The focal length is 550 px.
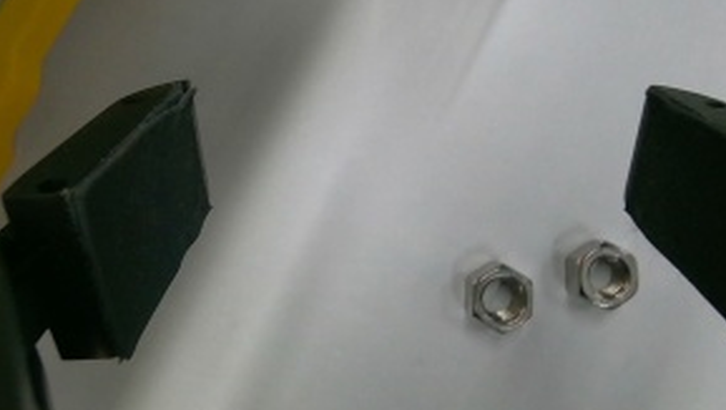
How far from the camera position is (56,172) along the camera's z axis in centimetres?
7.2

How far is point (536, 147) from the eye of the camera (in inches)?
7.74

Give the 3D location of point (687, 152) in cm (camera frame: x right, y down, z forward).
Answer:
(5.2, -0.8, 8.5)

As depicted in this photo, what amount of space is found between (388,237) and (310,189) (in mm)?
33

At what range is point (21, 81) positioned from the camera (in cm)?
17.6

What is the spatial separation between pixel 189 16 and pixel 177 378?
0.128 m

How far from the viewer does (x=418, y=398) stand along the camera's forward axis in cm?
19.4

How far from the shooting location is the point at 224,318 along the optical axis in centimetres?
19.5

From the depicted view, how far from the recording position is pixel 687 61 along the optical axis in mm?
197

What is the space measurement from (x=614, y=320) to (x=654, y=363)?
0.069 ft

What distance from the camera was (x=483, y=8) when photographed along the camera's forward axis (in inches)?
7.77

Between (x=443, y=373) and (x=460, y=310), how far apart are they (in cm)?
2.3

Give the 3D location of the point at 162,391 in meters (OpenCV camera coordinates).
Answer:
(-0.068, 0.063, 0.194)

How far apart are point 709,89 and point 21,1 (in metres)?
0.240

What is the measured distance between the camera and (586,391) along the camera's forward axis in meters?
0.194

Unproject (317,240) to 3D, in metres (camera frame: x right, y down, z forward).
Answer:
(-0.016, 0.012, 0.196)

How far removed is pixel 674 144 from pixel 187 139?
0.269ft

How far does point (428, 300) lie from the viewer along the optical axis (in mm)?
195
